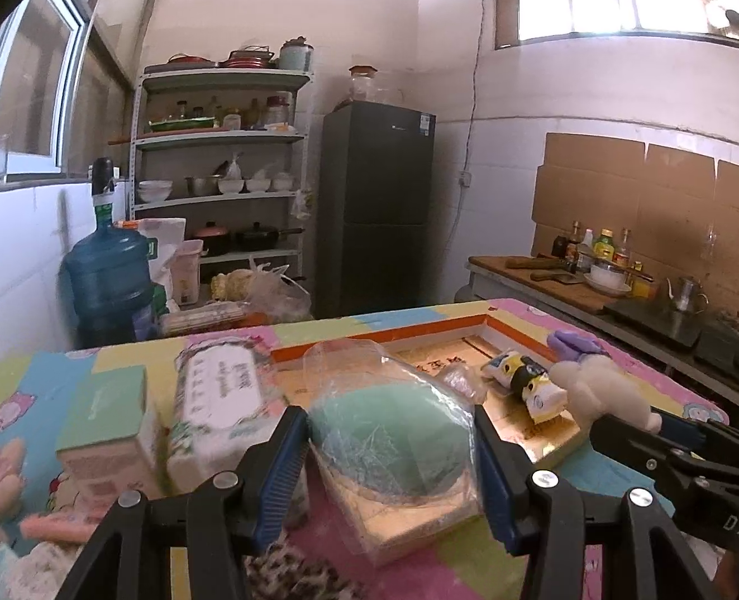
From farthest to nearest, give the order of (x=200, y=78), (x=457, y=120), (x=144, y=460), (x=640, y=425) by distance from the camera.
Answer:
1. (x=457, y=120)
2. (x=200, y=78)
3. (x=144, y=460)
4. (x=640, y=425)

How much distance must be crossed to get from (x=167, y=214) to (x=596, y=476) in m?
2.167

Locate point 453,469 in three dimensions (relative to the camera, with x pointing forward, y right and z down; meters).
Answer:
(0.090, 0.025, 0.050)

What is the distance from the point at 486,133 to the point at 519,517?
2.097 metres

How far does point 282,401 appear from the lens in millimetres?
227

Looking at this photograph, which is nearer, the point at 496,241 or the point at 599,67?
the point at 599,67

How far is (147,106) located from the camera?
151.9 cm

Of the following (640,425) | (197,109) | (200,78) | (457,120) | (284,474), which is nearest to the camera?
(284,474)

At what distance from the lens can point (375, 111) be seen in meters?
1.694

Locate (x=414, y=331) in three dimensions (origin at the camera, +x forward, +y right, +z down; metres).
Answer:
(0.405, 0.053, 0.038)

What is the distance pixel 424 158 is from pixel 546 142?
727mm

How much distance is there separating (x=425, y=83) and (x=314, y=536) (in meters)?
2.669

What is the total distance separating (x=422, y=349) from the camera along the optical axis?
41.1 centimetres

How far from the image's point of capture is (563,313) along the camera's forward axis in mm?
936

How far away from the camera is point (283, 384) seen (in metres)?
0.320

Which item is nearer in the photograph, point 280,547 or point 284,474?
point 284,474

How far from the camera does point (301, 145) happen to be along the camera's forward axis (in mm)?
1831

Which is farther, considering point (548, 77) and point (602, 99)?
point (548, 77)

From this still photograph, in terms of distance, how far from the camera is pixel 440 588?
13.7 centimetres

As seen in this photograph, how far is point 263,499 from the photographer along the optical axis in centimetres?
6.9

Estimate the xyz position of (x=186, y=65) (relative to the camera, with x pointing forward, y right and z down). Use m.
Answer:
(1.325, -0.995, -1.280)

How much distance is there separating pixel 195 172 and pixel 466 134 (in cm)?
166.8

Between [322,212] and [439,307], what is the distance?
1701 millimetres
